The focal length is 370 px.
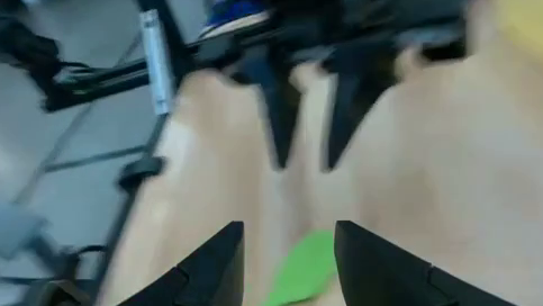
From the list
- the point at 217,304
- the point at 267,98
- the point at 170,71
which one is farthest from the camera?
the point at 170,71

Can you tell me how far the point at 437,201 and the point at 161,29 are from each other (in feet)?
1.46

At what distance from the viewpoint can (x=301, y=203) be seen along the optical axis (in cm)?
31.6

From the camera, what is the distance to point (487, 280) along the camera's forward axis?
8.93 inches

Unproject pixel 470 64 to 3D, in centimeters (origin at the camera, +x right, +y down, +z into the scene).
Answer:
(21.4, -9.4, 40.3)

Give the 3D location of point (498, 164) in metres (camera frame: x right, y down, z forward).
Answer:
(0.179, 0.010, 0.293)

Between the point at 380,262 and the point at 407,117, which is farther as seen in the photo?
the point at 407,117

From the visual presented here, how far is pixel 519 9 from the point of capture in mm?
382

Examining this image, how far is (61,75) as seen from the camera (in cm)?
60.1

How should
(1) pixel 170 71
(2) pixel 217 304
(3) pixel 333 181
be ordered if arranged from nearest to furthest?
(2) pixel 217 304 → (3) pixel 333 181 → (1) pixel 170 71

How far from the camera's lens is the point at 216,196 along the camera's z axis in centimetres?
35.1

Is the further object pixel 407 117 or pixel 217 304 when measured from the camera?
pixel 407 117

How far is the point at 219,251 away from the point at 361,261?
0.03m

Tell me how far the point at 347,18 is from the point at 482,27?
30.5cm

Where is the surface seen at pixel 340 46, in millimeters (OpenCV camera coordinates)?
(45, -70, 245)

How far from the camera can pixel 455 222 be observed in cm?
26.4

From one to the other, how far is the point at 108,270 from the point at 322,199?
0.20m

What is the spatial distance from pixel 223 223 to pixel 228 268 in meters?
0.25

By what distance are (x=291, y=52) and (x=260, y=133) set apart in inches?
6.11

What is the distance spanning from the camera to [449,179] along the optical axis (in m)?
0.29

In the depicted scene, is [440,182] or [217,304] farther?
[440,182]

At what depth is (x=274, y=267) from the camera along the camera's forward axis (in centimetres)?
27.3

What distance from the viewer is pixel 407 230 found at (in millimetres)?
269
